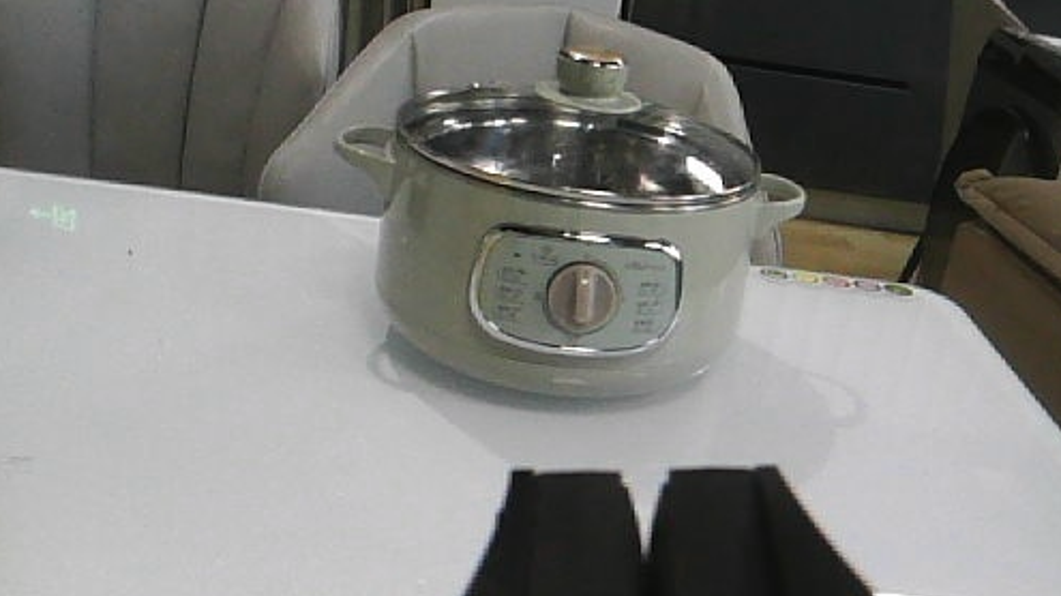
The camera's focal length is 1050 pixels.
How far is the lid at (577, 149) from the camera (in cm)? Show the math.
Actual size ≈ 22.6 cm
Endpoints: (398, 130), (756, 168)
Size in pixels = sqrt((756 - 398)^2 + (168 - 130)^2) = 360 px
Distance = focal length * actual size / size in pixels = 1050 * 22.6 / 360 = 65.9 cm
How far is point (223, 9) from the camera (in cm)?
144.5
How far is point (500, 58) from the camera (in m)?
1.041
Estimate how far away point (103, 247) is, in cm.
76.0
